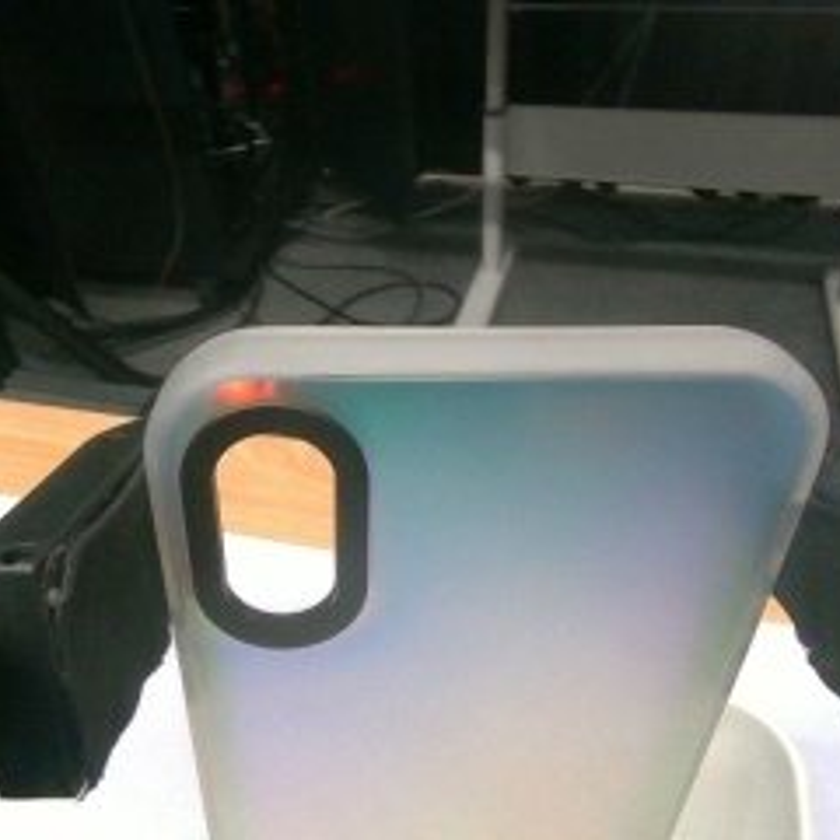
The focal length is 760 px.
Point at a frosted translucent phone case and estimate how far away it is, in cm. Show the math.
Pixel: (498, 579)
Opposite edges: (166, 582), (771, 582)
Apparent size = 771 - 166 = 605 px
True size ~ 6.5 cm
Depth = focal length * true size / apparent size = 760 * 6.5 / 605 = 8.2 cm
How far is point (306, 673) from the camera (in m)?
0.09
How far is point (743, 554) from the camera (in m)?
0.08
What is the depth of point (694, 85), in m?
1.67
